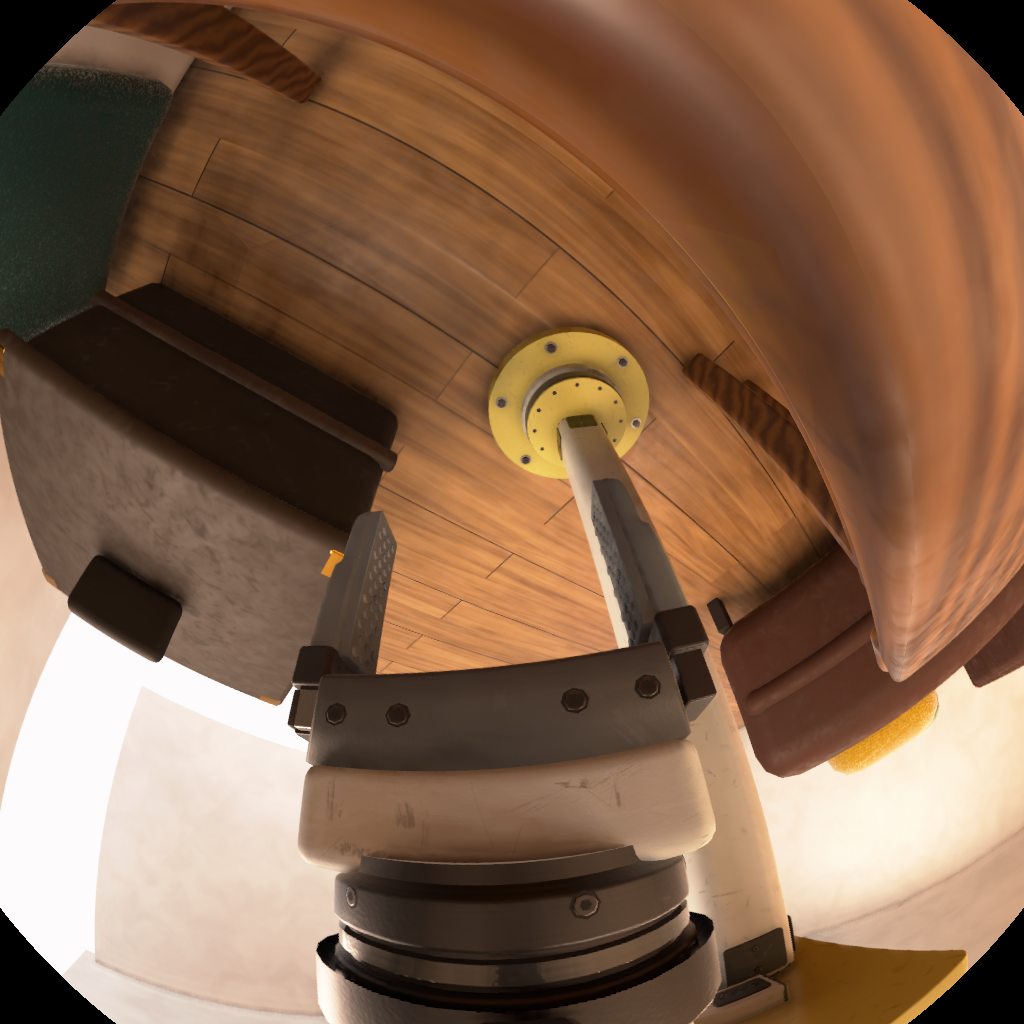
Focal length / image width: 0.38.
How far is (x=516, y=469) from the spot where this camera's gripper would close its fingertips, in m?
0.840

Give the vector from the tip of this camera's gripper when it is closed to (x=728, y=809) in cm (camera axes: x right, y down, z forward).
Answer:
(19.3, 25.4, 9.8)

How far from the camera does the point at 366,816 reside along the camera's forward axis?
0.046 m

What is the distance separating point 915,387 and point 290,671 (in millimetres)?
893

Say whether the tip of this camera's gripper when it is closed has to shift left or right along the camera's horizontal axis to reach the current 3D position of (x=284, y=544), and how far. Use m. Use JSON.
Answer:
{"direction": "left", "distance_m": 0.283}

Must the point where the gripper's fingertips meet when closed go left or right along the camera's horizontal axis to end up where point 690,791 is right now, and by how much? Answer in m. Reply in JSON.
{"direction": "right", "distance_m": 0.035}

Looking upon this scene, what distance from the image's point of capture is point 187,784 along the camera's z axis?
5.864 ft

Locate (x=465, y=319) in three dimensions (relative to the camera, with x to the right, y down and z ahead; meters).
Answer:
(-0.093, -0.386, 0.714)

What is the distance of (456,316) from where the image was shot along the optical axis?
2.322 feet

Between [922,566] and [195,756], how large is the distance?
12.802 feet

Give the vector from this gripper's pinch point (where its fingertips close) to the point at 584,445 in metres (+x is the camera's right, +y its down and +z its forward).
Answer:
(0.134, -0.116, 0.535)

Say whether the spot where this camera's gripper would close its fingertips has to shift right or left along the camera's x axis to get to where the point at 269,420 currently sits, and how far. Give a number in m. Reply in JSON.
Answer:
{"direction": "left", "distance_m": 0.383}

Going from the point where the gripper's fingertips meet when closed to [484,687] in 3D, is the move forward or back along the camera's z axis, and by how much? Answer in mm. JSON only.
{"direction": "back", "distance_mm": 66}

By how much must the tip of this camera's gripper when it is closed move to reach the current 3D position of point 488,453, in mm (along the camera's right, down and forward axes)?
(-49, -141, 797)

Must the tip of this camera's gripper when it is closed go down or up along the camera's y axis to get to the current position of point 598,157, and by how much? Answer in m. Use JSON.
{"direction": "up", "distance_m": 0.067}

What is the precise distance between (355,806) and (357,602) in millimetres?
56

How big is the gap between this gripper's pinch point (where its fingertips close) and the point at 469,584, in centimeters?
113.9

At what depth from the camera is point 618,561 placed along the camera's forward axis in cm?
10.0

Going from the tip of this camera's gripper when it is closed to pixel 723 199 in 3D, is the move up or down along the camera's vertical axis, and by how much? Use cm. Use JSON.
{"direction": "up", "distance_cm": 4.3}

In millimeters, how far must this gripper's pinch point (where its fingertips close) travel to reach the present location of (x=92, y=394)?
576
